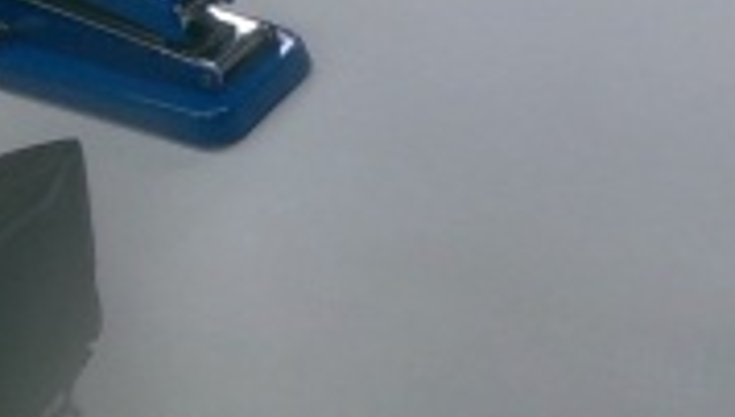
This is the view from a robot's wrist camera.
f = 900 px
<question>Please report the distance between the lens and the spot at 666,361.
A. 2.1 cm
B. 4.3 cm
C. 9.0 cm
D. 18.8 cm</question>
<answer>D</answer>
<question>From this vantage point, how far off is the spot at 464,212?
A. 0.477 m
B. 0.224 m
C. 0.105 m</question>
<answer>B</answer>
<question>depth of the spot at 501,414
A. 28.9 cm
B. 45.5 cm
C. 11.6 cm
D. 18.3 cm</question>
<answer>D</answer>
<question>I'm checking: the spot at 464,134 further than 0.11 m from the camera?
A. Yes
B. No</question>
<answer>A</answer>
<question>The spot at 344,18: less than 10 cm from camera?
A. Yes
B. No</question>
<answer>B</answer>
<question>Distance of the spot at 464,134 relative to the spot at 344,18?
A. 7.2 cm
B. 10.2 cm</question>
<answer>A</answer>
